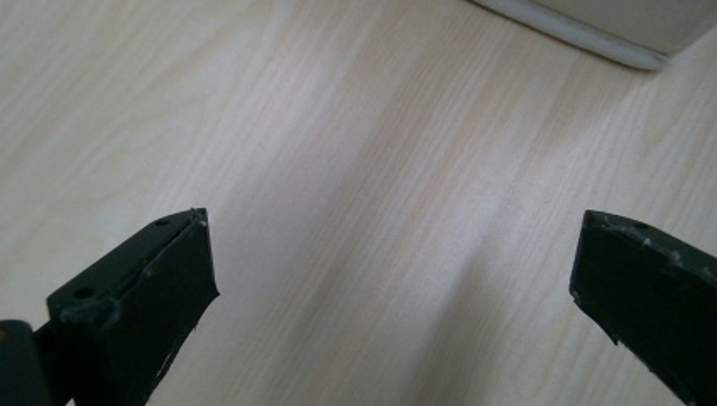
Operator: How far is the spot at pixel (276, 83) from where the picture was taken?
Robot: The spot at pixel (276, 83) sits about 0.156m away.
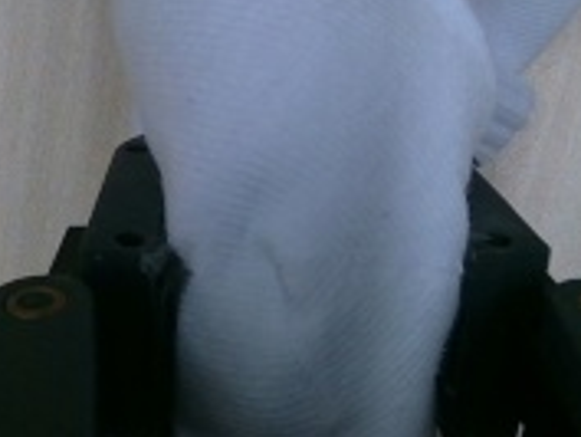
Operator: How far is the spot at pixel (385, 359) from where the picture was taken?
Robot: The spot at pixel (385, 359) sits about 0.079m away.
